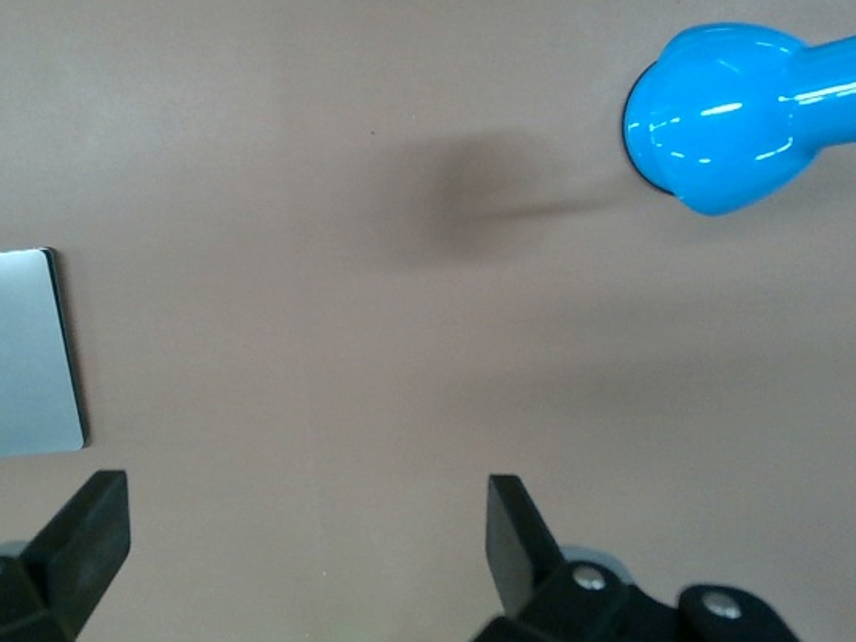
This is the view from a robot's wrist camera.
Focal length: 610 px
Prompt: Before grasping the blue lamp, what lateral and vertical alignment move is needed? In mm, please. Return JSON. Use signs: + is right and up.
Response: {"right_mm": 233, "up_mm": 130}

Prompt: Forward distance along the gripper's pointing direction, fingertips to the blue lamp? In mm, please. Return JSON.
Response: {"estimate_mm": 198}

